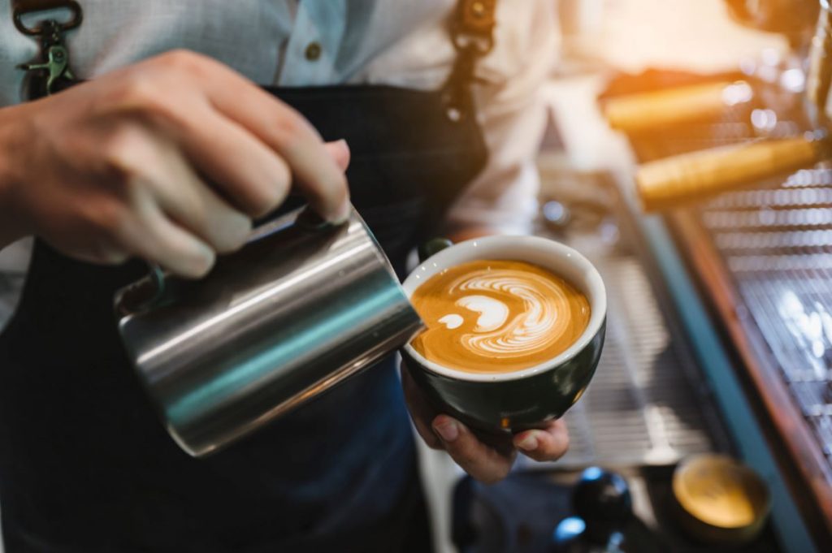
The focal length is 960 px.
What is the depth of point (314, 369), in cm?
38.7
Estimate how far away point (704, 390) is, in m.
0.693
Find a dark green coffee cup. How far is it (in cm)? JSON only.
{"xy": [523, 384], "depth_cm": 39.6}
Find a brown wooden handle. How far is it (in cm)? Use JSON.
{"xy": [721, 170], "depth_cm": 58.2}
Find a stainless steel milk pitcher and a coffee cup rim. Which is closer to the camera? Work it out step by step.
Stainless steel milk pitcher: at (263, 326), depth ≈ 37.2 cm
Coffee cup rim: at (507, 247), depth ≈ 46.9 cm
Comparison: 37.2 < 46.9
Closer to the camera: stainless steel milk pitcher
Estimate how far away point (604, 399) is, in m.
0.717
